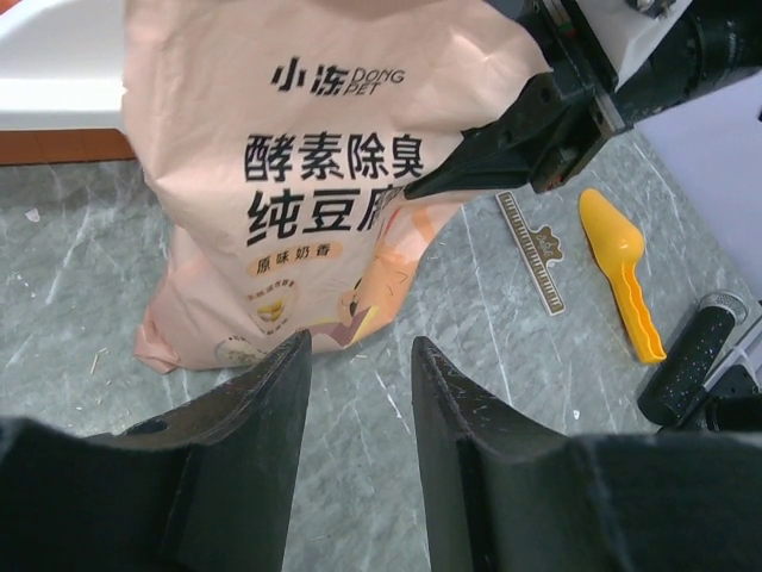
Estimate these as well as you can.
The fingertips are 22.8 centimeters off the floor.
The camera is 36.4 centimeters above the floor.
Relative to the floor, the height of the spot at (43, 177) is 0.0 centimeters.
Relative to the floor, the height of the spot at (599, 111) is 24.7 centimeters.
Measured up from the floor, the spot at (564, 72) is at 25.1 centimeters.
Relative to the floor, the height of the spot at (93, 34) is 14.0 centimeters.
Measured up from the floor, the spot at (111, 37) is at 13.9 centimeters.
